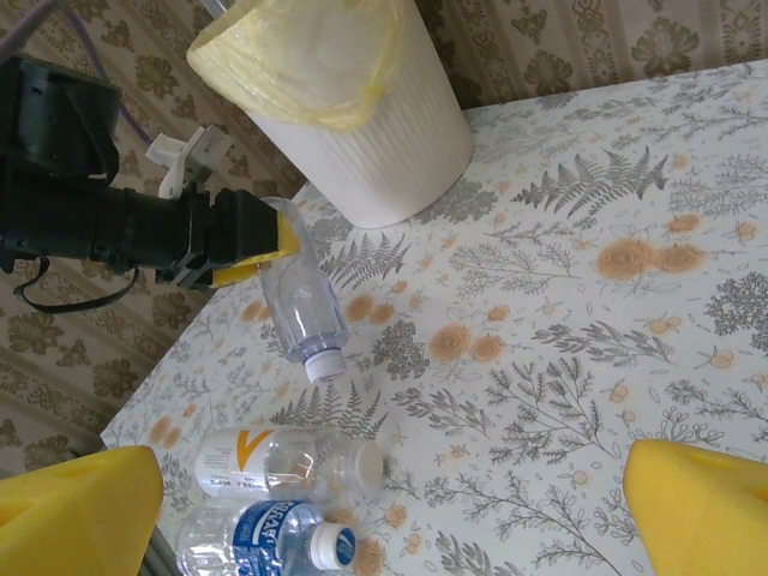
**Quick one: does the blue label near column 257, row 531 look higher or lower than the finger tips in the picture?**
Lower

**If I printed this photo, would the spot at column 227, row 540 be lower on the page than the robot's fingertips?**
Yes

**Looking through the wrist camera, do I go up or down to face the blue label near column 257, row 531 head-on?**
Down

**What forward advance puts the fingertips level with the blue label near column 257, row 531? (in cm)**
17.2 centimeters

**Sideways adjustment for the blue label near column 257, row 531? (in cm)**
Left by 9.8 centimeters

